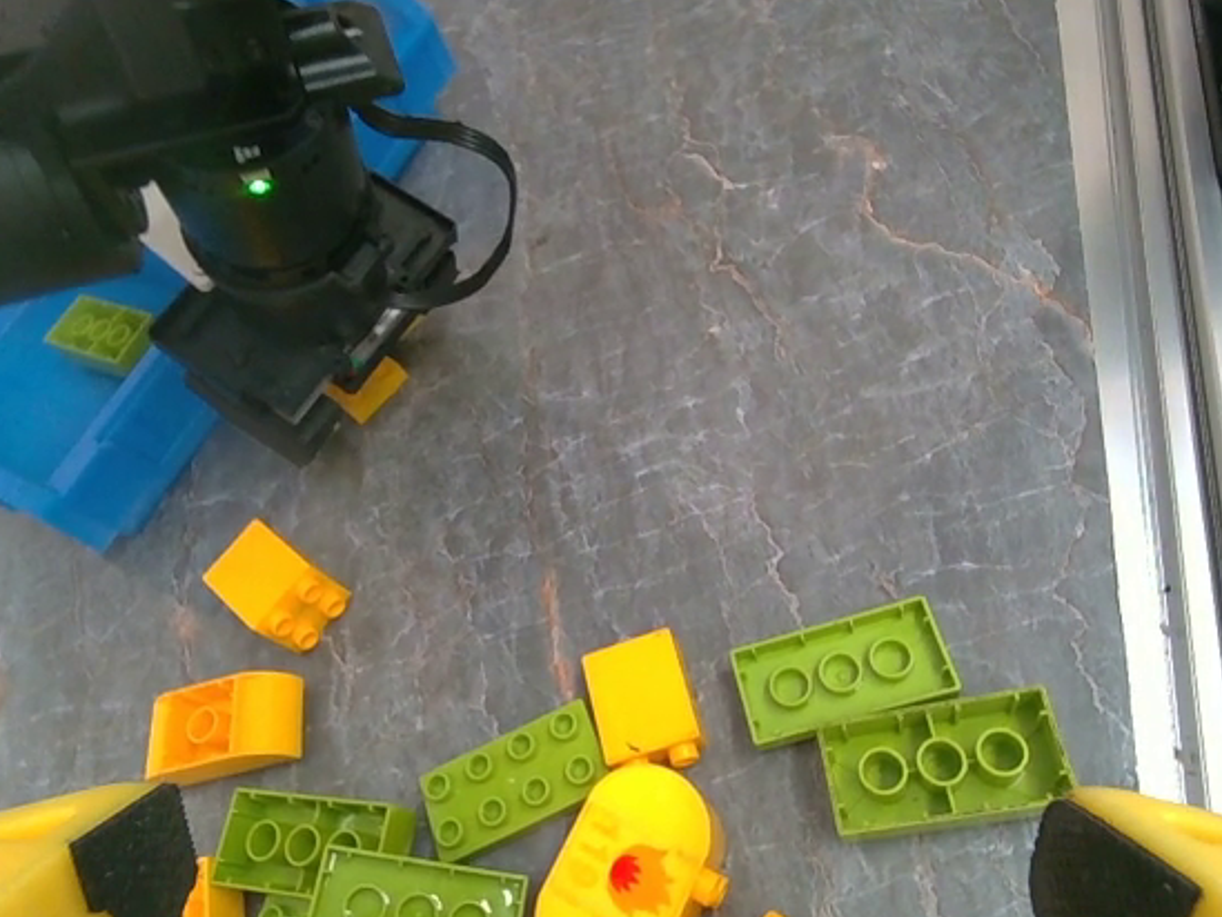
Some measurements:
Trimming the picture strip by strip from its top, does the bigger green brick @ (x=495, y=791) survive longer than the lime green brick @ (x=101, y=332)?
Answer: yes
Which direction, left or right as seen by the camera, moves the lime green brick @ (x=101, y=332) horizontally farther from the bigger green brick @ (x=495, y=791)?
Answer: left
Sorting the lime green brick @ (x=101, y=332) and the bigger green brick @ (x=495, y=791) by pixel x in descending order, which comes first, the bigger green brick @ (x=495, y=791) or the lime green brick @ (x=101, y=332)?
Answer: the bigger green brick
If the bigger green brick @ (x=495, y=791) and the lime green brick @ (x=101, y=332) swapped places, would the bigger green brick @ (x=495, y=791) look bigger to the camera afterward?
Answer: no
